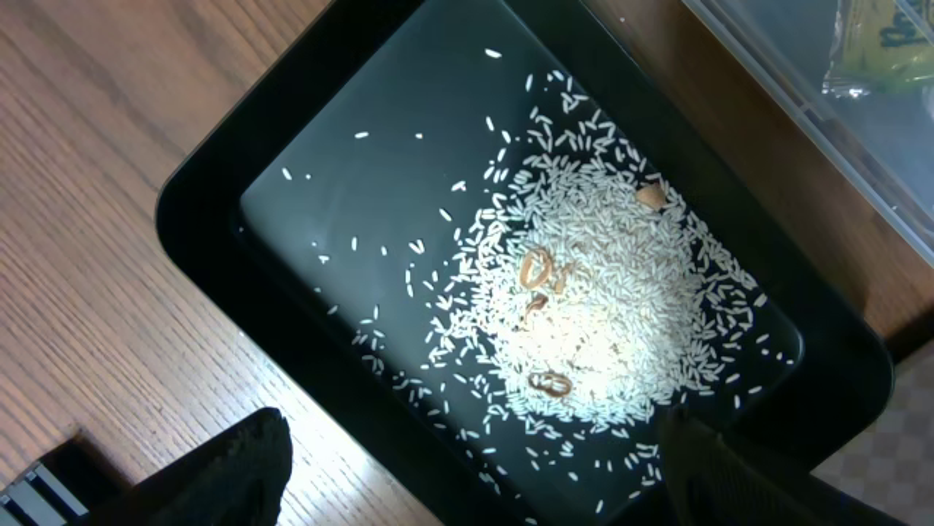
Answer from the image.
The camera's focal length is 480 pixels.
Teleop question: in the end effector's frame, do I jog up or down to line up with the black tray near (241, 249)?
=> down
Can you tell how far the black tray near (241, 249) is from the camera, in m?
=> 0.229 meters
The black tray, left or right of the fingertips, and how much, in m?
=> 0.111 meters to the left
